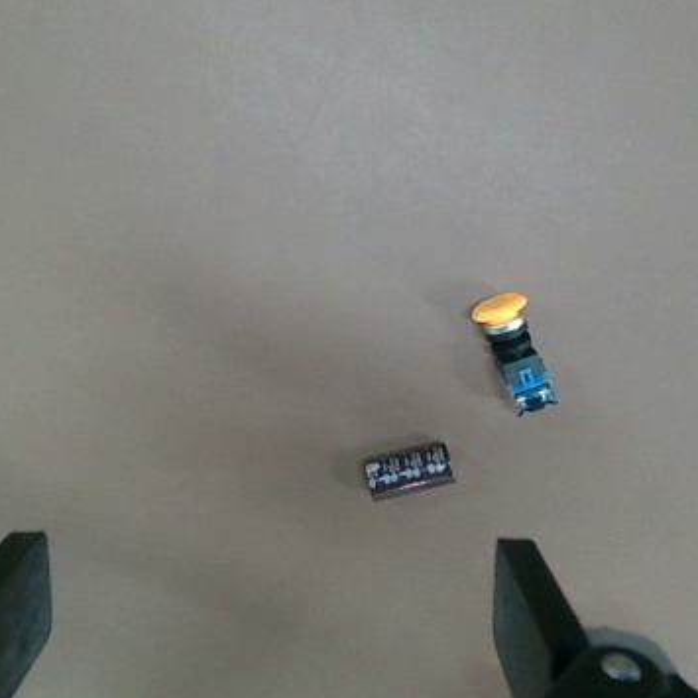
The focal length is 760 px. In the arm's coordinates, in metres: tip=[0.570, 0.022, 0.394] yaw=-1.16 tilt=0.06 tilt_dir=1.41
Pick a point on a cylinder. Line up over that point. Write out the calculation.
Cylinder: pixel (411, 468)
Where the gripper would land: (335, 315)
Gap right in the picture ≈ 0.054 m
Gap up in the picture ≈ -0.109 m
Picture right, in the arm's axes = (cos(yaw), sin(yaw)) = (cos(-1.16), sin(-1.16)) = (0.399, -0.917)
Picture up, in the arm's axes = (-sin(yaw), cos(yaw)) = (0.917, 0.399)
Move = gap right × picture right + gap up × picture up = 0.054 × (0.399, -0.917) + (-0.109) × (0.917, 0.399) = (-0.078, -0.093) m
Goal = tip + move = (0.570, 0.022) + (-0.078, -0.093) = (0.492, -0.071) m
Length of the move = √((-0.078)² + (-0.093)²) = 0.121 m
Lined up before the move (within 0.02 m)? 0.121 ≥ 0.02, so no
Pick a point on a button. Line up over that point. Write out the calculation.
Button: pixel (506, 333)
Where the gripper would land: (335, 315)
Gap right in the picture ≈ 0.118 m
Gap up in the picture ≈ -0.009 m
Picture right, in the arm's axes = (cos(yaw), sin(yaw)) = (cos(-1.16), sin(-1.16)) = (0.399, -0.917)
Picture up, in the arm's axes = (-sin(yaw), cos(yaw)) = (0.917, 0.399)
Move = gap right × picture right + gap up × picture up = 0.118 × (0.399, -0.917) + (-0.009) × (0.917, 0.399) = (0.039, -0.112) m
Goal = tip + move = (0.570, 0.022) + (0.039, -0.112) = (0.609, -0.090) m
Length of the move = √(0.039² + (-0.112)²) = 0.119 m
Lined up before the move (within 0.02 m)? 0.119 ≥ 0.02, so no
